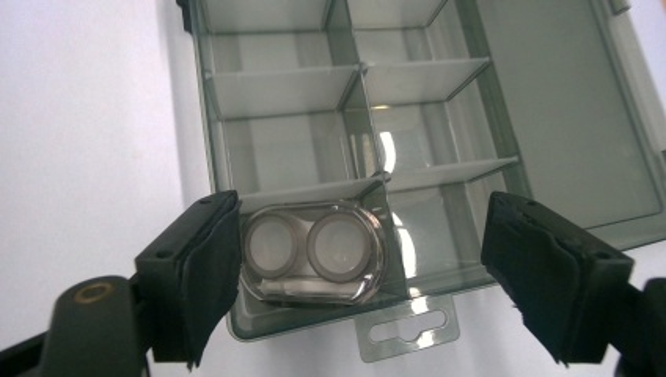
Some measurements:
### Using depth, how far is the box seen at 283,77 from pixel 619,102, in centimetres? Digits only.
21.7

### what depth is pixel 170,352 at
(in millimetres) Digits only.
66

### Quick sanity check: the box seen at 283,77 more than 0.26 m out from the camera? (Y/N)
N.

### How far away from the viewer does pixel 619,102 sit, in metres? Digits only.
0.216

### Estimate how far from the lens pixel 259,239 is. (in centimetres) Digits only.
13.2

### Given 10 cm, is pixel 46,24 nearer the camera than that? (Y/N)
N.

